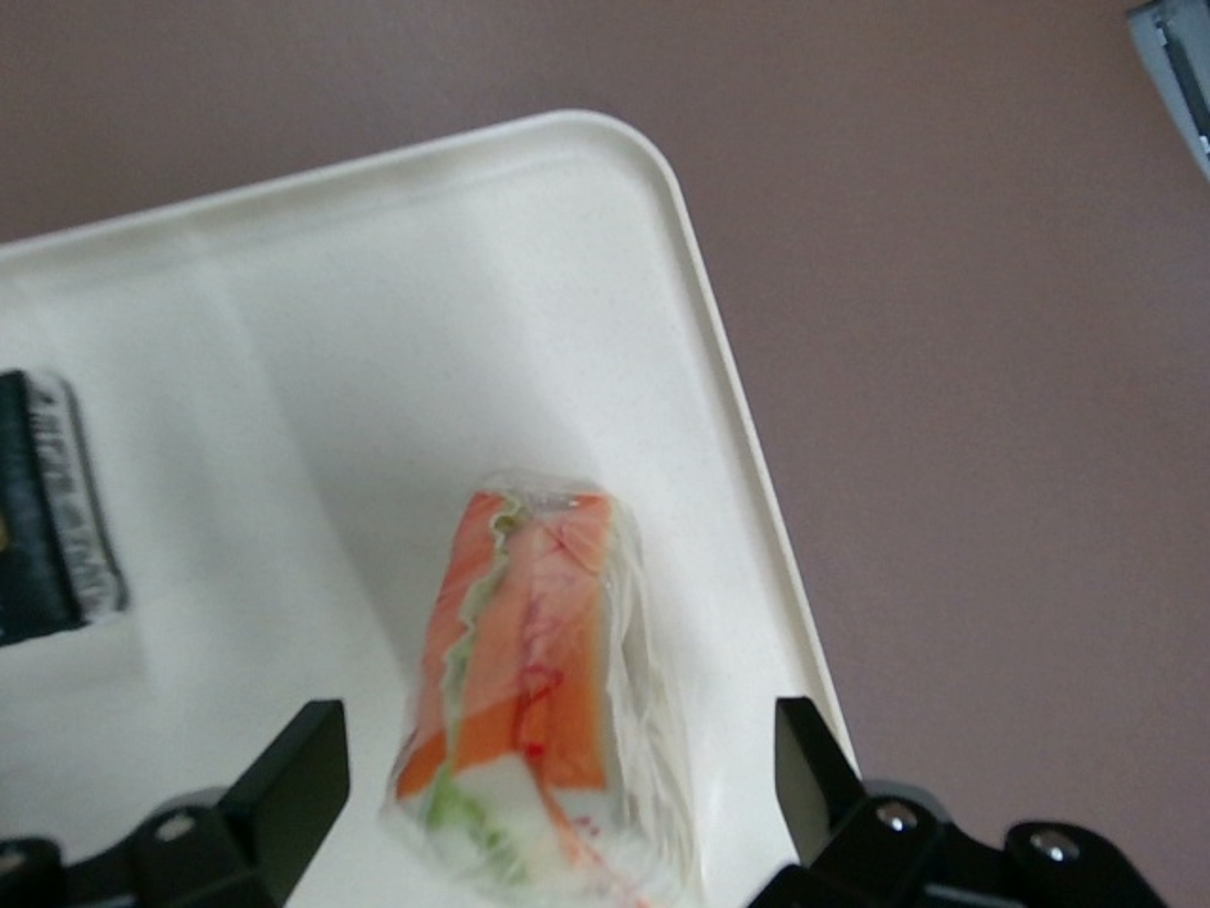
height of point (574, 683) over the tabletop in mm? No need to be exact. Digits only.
92
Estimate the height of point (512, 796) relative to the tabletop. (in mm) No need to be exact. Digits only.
105
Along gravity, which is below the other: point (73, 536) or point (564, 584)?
point (73, 536)
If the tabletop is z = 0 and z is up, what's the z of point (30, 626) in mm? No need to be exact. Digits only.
26
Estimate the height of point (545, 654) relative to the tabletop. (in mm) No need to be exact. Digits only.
87
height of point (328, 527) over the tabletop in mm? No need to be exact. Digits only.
0
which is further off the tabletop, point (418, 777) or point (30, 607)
point (418, 777)
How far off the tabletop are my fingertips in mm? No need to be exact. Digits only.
83
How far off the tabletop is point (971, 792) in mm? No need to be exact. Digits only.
0
